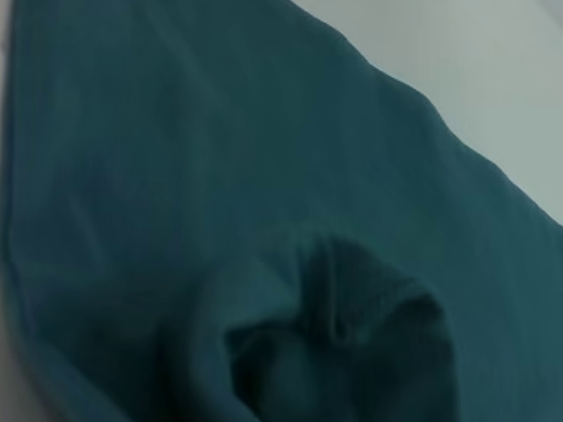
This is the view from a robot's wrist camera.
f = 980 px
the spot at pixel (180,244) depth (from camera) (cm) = 31
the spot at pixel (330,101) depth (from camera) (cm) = 45
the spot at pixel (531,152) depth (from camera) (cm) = 67
